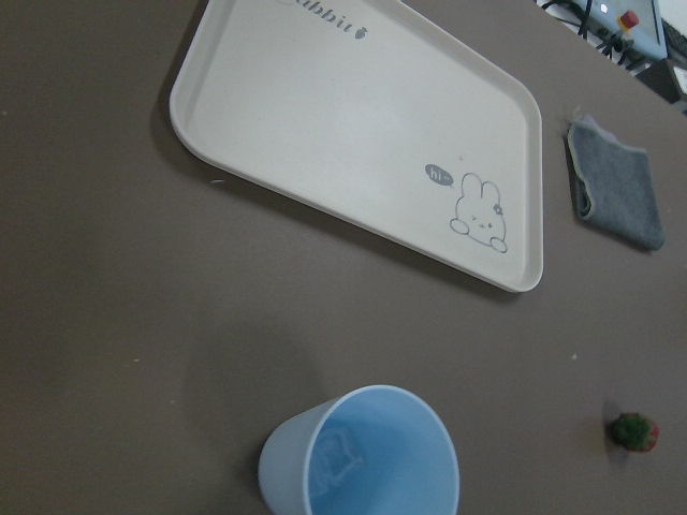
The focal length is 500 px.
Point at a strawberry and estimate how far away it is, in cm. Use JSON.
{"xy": [636, 431], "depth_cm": 39.2}
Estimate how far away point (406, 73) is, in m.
0.42
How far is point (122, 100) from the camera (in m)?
0.29
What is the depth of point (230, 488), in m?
0.26
